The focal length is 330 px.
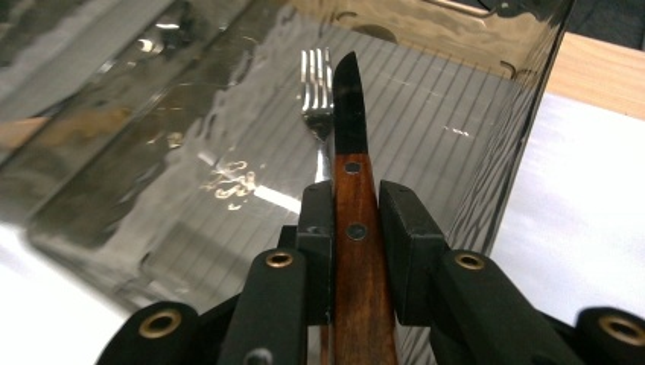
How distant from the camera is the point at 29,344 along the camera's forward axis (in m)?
0.177

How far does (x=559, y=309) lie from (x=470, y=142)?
0.109 meters

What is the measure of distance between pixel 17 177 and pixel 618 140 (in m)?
0.401

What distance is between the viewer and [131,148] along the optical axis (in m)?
0.228

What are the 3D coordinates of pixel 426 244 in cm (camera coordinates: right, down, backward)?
(2.2, 1.3, -7.0)

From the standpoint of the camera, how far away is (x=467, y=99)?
0.236 meters

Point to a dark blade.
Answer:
[350, 116]

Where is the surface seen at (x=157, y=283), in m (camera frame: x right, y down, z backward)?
(-0.094, 0.058, -0.188)

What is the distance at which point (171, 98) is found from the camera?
0.246 m

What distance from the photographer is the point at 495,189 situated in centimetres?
14.0

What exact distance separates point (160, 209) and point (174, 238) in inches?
0.89

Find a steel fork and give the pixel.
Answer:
[317,84]

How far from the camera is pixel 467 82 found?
243mm

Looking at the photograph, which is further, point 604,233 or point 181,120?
point 181,120

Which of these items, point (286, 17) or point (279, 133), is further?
point (286, 17)

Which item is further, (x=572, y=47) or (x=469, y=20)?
(x=572, y=47)

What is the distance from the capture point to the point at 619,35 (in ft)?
3.845

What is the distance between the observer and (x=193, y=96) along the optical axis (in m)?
0.245

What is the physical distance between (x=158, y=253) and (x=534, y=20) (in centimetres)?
27.9
